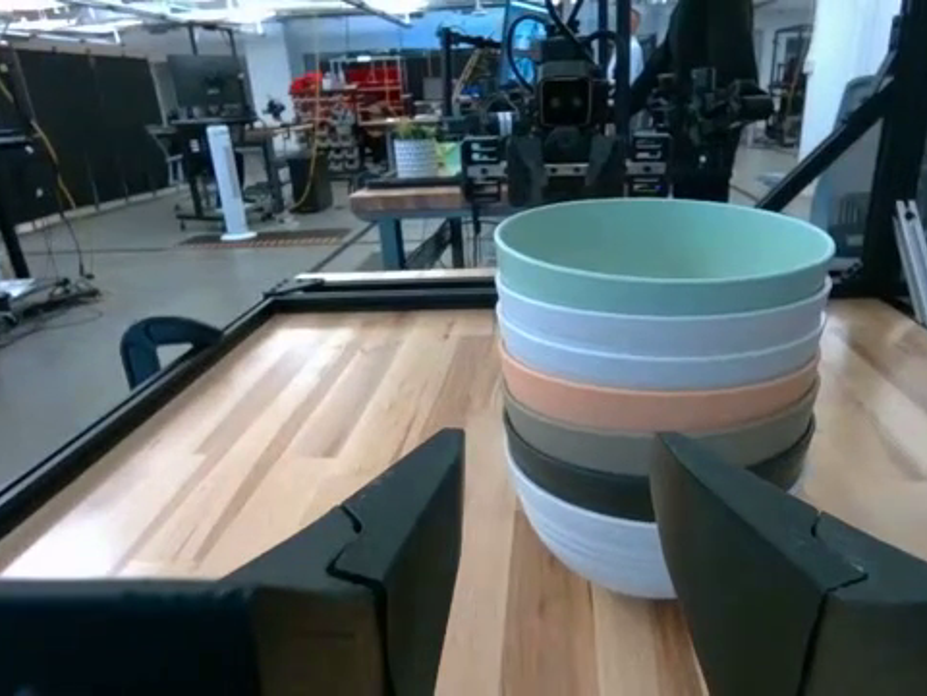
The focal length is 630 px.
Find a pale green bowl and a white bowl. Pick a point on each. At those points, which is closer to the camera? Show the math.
Pale green bowl: at (655, 258), depth ≈ 35.3 cm
White bowl: at (634, 335), depth ≈ 23.2 cm
Compare the depths: 23.2 < 35.3
Answer: white bowl
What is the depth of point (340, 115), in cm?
541.2
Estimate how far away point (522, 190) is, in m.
0.539
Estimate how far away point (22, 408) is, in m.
2.623
